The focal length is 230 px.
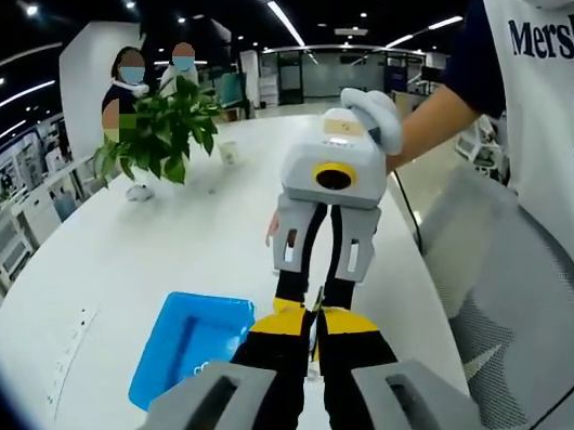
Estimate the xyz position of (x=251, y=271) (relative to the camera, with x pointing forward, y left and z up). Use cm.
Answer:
(36.1, 5.8, -9.2)

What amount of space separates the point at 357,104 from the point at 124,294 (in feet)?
1.497

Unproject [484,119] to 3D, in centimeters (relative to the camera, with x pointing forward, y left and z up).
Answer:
(126.9, -167.5, 81.2)

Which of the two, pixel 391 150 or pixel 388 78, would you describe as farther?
pixel 388 78

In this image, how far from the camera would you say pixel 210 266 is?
1.238ft

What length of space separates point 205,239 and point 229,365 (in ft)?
1.349

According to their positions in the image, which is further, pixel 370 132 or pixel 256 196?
pixel 256 196

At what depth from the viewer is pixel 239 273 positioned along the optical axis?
1.181 feet

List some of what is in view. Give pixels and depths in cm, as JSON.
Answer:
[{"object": "potted plant", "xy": [161, 137], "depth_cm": 43.1}]

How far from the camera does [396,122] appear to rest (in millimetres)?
133

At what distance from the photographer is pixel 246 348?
0.071 meters

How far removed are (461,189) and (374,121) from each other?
266 mm

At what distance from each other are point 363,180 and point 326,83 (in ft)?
20.792

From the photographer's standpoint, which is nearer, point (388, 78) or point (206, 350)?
point (206, 350)

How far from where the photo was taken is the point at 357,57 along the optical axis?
15.749ft

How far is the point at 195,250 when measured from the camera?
16.43 inches

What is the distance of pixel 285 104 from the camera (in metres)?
5.784

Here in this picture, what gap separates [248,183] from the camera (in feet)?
2.109
